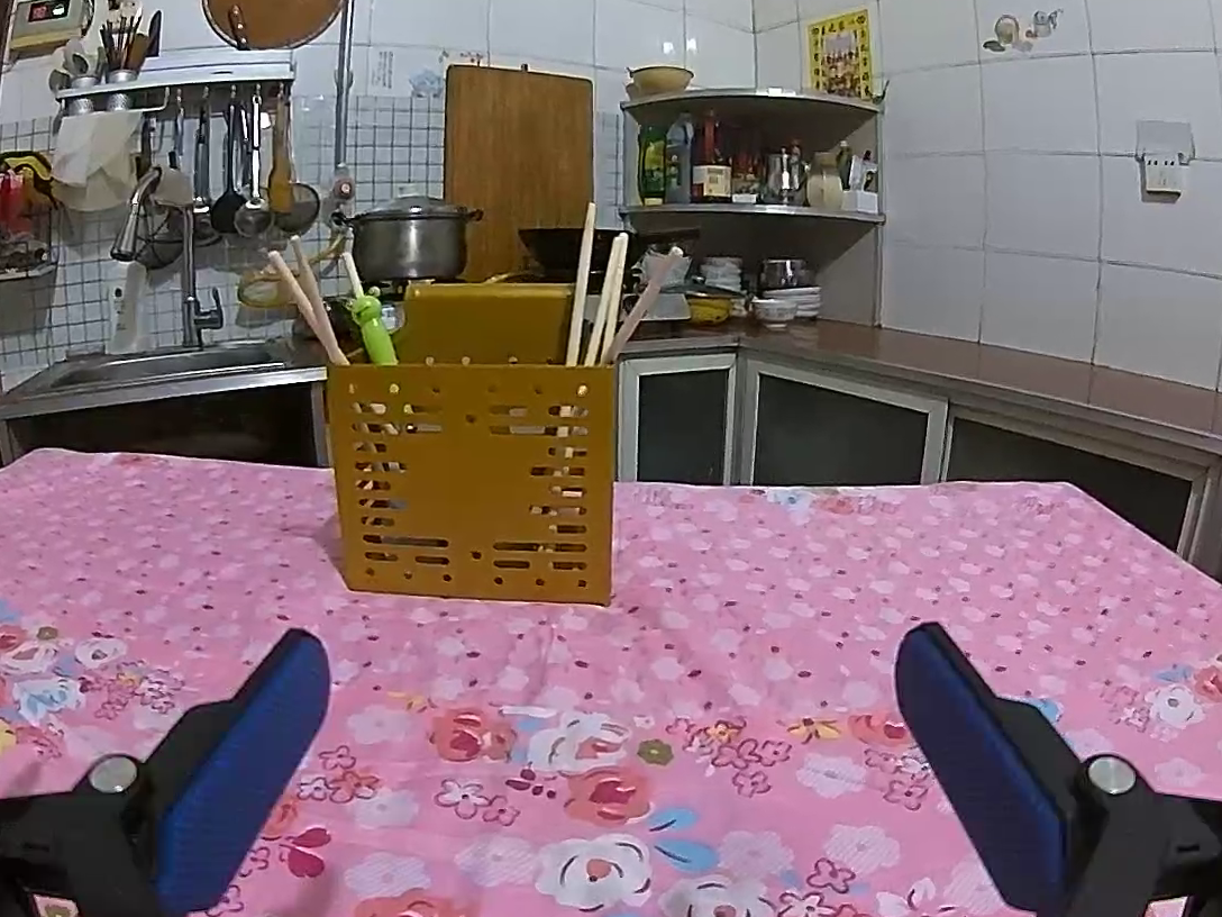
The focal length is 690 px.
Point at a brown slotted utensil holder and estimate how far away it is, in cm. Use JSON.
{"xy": [472, 472], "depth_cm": 35.5}
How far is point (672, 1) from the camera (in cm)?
189.7
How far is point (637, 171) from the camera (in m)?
1.956
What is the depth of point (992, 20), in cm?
134.1
